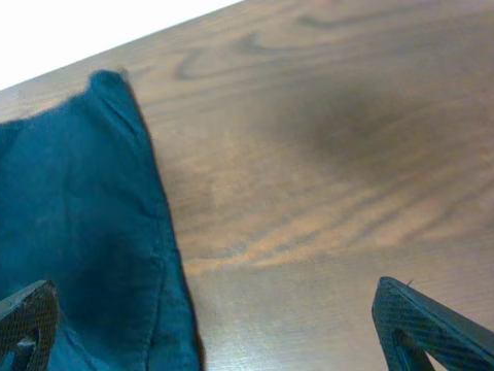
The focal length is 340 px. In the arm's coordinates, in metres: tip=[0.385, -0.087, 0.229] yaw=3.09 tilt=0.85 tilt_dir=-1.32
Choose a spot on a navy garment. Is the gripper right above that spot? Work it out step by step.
Navy garment: pixel (59, 220)
Spot straight below the gripper: (297, 312)
Error right in the picture ≈ -0.285 m
Error up in the picture ≈ 0.107 m
Picture right, in the arm's axes = (cos(yaw), sin(yaw)) = (cos(3.09), sin(3.09)) = (-0.999, 0.052)
Picture up, in the arm's axes = (-sin(yaw), cos(yaw)) = (-0.052, -0.999)
Move = error right · picture right + error up · picture up = -0.285 · (-0.999, 0.052) + 0.107 · (-0.052, -0.999) = (0.279, -0.122) m
Goal = tip + move = (0.385, -0.087) + (0.279, -0.122) = (0.664, -0.209) m
Length of the move = √(0.279² + (-0.122)²) = 0.305 m
Lined up (within 0.02 m)? 0.305 ≥ 0.02, so no
